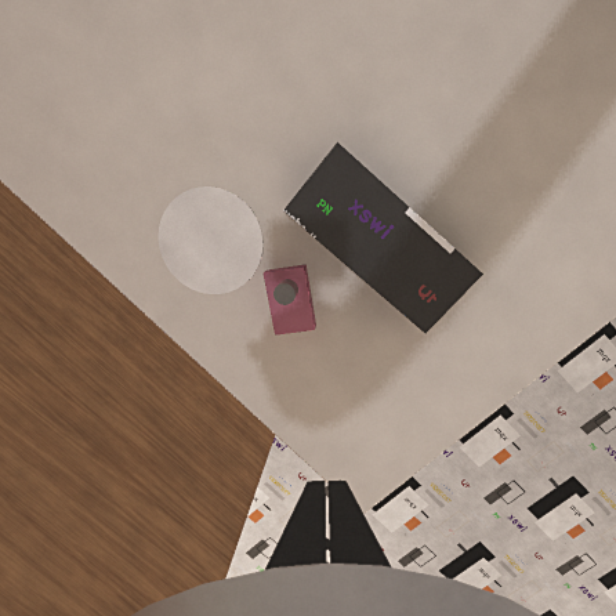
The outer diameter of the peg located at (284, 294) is 1.9 centimetres.
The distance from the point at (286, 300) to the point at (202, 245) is 10.2 centimetres.
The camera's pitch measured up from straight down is 14°.
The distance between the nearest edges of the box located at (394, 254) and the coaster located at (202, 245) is 3.1 centimetres.
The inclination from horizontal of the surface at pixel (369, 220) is 0°.
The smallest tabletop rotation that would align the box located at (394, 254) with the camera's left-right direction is 40°.
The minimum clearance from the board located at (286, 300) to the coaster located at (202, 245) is 0.8 centimetres.
